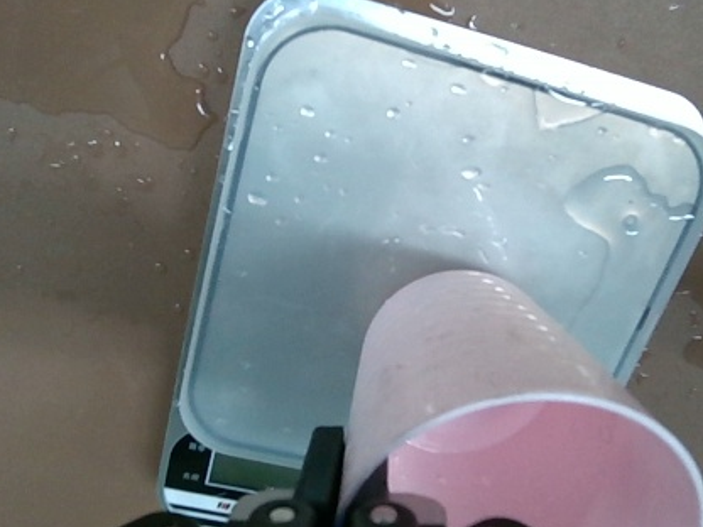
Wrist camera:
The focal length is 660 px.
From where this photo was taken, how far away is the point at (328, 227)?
19.1cm

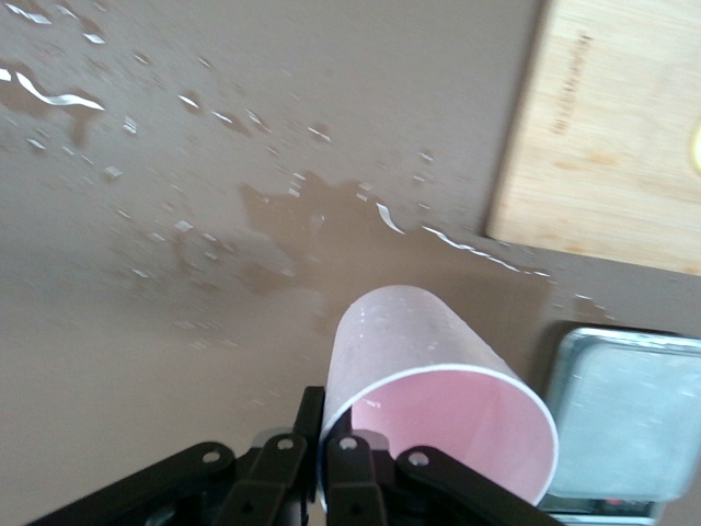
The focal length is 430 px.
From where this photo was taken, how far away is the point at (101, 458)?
34.9cm

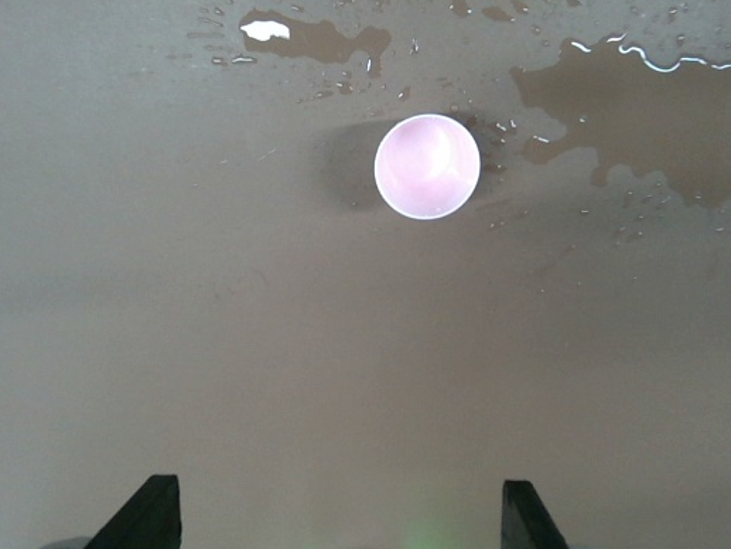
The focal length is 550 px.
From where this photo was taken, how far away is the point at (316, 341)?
55.2cm

